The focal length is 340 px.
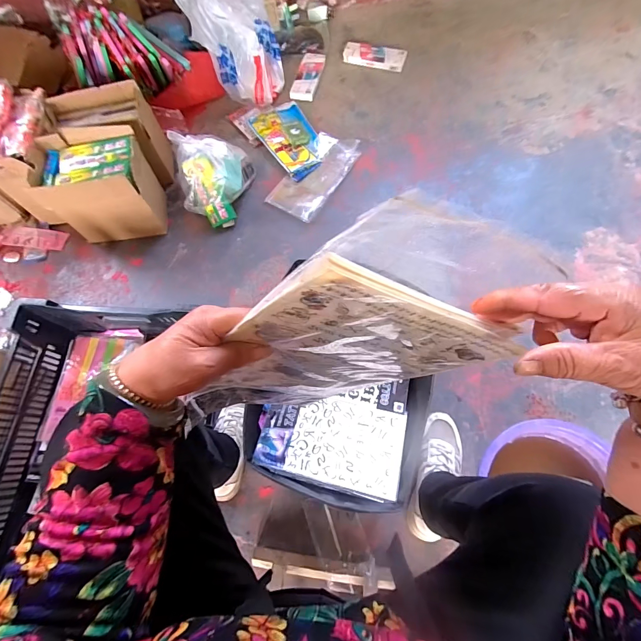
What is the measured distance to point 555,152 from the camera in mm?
1081

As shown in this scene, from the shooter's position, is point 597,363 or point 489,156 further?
point 489,156

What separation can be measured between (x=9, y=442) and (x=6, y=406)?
0.247 feet

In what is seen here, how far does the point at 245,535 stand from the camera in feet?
2.32

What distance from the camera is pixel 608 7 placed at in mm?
1320

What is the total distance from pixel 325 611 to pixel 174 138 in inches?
40.17

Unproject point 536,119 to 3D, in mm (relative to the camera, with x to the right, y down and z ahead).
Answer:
(704, -654, 1123)

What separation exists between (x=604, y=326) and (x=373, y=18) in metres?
1.66

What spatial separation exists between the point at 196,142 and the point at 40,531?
2.983 ft

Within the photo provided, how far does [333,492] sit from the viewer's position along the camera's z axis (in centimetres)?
63.0

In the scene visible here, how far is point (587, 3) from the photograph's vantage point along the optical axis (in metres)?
1.34

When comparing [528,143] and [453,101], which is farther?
[453,101]

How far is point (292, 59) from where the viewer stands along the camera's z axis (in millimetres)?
1212

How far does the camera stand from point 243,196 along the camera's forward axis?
1024mm

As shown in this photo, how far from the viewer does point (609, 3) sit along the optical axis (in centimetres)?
132.8

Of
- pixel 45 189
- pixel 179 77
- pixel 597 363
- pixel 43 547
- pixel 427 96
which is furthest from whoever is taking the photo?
pixel 427 96

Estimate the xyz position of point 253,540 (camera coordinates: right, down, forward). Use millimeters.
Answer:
(-137, 452, 706)

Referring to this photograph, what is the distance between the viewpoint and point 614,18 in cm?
130.8

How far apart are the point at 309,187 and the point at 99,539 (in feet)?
3.14

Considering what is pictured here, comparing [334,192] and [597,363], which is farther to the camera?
[334,192]

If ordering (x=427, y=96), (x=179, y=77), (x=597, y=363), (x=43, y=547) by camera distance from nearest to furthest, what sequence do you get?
(x=597, y=363) → (x=43, y=547) → (x=179, y=77) → (x=427, y=96)

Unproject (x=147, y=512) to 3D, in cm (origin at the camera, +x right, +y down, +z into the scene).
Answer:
(-14.0, 15.5, 27.8)

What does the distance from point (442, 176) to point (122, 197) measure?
88.3 centimetres
